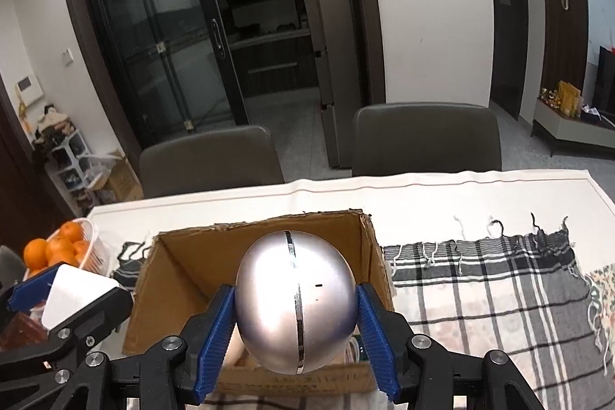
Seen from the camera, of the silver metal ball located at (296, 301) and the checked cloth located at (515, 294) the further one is the checked cloth.
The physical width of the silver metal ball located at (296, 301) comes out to 49mm.
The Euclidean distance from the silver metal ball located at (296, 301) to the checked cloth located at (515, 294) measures 381mm.
